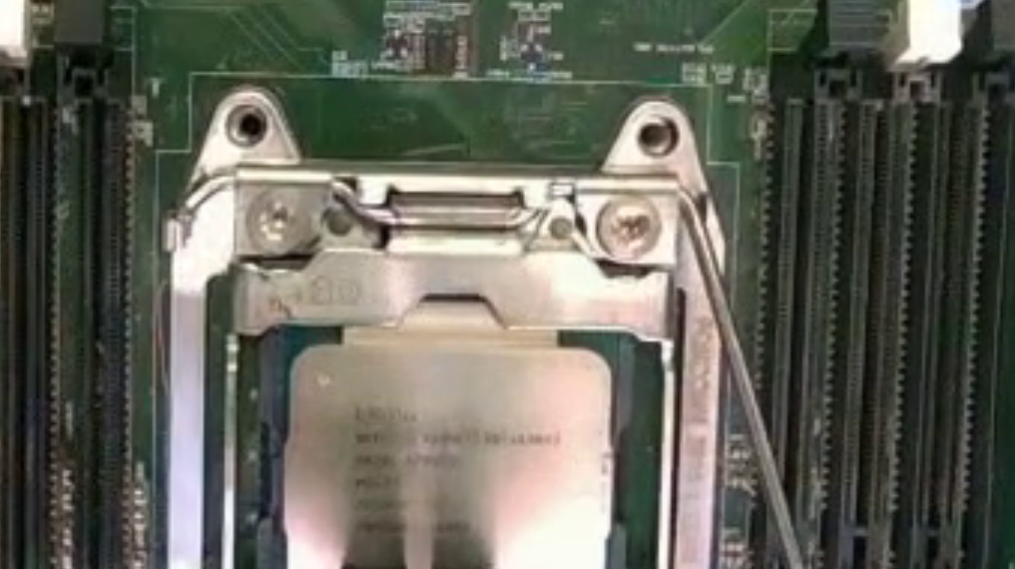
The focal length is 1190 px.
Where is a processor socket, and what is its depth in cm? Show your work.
Location: (441, 366)
Opposite edges: (167, 411), (718, 423)
Size in the image = √((718 − 167)² + (423 − 411)²) = 551 px
Physical size ≈ 7.7 cm
Distance from the camera = focal length × physical size ÷ size in the image = 1190 × 7.7 ÷ 551 = 16.6 cm
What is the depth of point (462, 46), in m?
0.164
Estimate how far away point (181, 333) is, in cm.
16.4
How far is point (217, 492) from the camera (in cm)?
16.4
